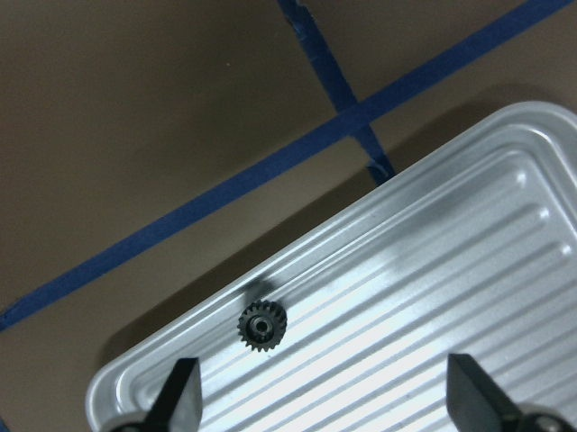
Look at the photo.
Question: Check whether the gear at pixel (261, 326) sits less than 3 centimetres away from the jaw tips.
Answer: nope

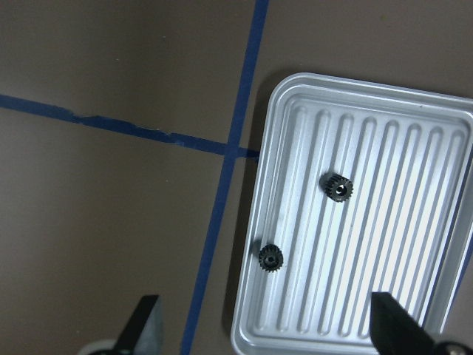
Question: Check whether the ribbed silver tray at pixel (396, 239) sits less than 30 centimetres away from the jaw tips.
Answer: yep

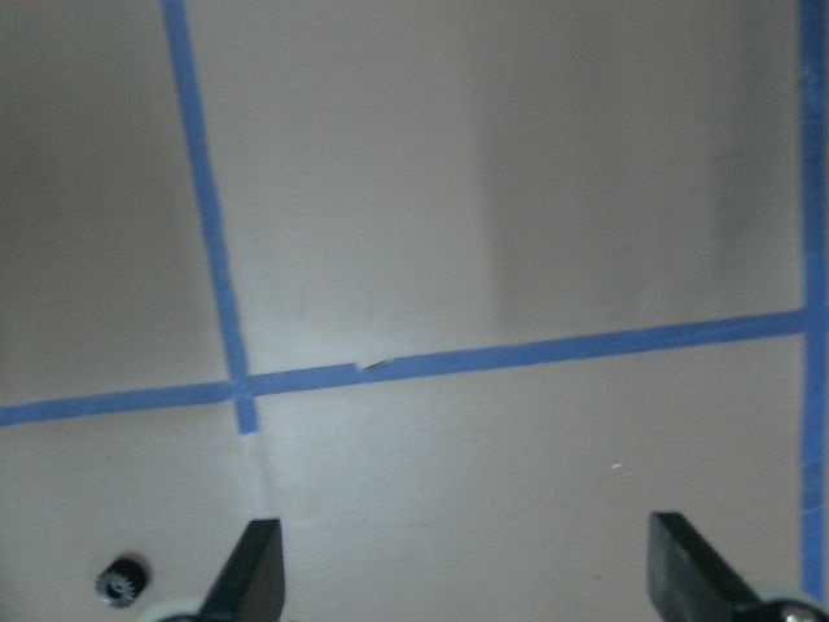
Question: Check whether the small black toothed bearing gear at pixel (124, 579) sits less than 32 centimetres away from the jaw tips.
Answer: yep

